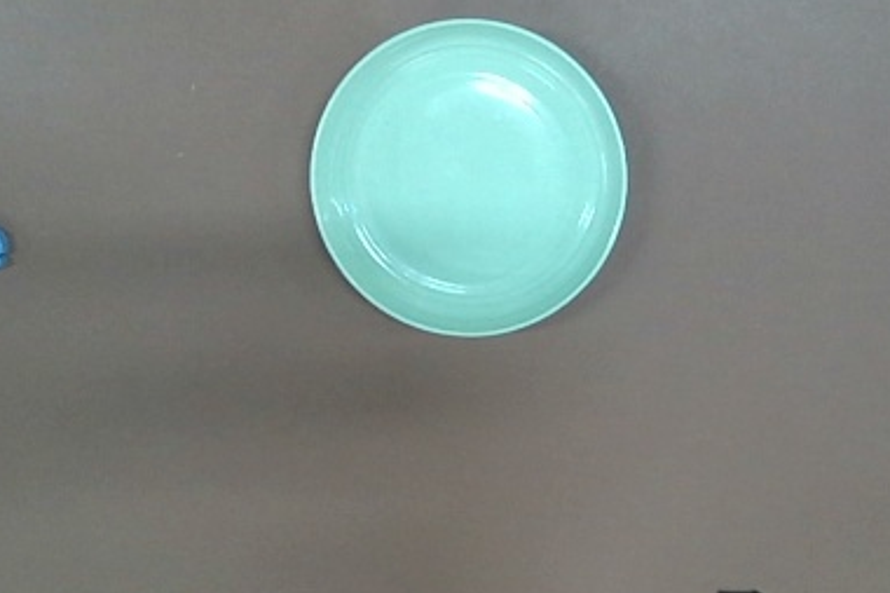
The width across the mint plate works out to 19.9 centimetres.
